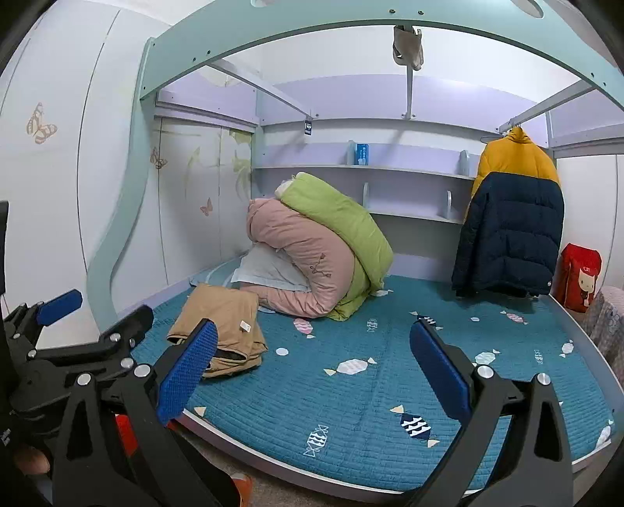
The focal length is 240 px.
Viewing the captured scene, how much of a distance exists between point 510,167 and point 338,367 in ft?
3.620

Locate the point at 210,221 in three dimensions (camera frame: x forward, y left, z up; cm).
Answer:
(122.1, 55.3, 17.9)

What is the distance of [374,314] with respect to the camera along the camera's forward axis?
999mm

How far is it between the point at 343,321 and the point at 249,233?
58.8cm

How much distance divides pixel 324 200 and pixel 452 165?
2.550 feet

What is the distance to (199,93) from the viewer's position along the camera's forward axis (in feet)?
2.923

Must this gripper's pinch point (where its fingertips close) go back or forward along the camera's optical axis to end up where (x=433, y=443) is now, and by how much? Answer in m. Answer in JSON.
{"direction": "forward", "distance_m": 0.254}

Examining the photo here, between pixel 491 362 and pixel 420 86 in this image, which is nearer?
pixel 491 362

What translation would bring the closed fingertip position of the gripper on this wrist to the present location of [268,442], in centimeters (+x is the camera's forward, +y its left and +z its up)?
(29.6, 10.3, -40.1)

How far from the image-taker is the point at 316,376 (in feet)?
2.155

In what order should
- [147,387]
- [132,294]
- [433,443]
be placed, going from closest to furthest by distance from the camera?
1. [147,387]
2. [433,443]
3. [132,294]

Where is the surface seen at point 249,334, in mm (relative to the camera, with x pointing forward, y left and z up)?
(642, 178, -230)

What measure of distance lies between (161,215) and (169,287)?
337mm

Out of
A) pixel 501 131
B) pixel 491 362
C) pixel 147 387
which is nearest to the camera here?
pixel 147 387

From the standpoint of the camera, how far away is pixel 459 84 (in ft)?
3.024

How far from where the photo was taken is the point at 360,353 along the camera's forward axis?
2.500ft

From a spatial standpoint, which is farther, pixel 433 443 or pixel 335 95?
pixel 335 95

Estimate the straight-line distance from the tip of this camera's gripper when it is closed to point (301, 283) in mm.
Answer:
857

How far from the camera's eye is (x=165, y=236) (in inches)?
37.40

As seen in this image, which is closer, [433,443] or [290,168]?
[433,443]

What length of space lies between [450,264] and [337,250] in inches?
31.46

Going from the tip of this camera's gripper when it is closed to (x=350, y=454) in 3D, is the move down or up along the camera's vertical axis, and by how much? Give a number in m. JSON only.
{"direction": "down", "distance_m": 0.412}

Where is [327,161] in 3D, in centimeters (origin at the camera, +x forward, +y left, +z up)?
(135.8, -9.0, 55.1)

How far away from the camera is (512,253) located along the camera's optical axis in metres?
0.835

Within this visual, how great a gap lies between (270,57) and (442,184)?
4.735ft

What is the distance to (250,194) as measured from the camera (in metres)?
1.527

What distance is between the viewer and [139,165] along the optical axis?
0.724m
